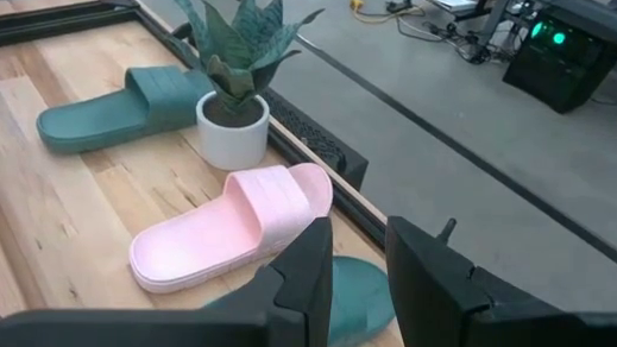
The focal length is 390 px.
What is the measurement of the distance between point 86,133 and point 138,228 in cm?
16.4

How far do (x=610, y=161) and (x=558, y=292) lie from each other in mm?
1069

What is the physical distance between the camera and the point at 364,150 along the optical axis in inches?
73.38

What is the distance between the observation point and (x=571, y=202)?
5.809ft

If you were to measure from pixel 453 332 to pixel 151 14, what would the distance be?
35.02 inches

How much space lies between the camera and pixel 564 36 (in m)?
2.17

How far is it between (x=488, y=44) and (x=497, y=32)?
0.17 meters

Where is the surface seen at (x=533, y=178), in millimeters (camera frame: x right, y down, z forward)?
(1113, 27, 1858)

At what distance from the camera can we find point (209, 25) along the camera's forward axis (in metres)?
0.41

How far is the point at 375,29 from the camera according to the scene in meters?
2.79

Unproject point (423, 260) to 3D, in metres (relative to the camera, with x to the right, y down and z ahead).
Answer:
(0.023, 0.017, 0.077)

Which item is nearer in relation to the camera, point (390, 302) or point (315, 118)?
point (390, 302)

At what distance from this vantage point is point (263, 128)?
1.705 feet

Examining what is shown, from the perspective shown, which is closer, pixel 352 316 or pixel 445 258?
pixel 445 258

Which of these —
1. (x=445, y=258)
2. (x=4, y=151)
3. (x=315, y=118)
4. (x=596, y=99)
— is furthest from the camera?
(x=596, y=99)

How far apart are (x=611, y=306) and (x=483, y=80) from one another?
153.6cm

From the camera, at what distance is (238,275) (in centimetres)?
43.3

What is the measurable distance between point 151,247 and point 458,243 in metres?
1.38

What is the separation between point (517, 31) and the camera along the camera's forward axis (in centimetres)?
261.8

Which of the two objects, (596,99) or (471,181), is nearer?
(471,181)

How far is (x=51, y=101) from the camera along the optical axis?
592mm

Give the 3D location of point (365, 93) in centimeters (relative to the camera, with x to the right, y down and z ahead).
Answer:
(33.0, -46.2, 219.9)

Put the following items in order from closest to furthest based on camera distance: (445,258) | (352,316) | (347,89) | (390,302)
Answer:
(445,258) < (352,316) < (390,302) < (347,89)
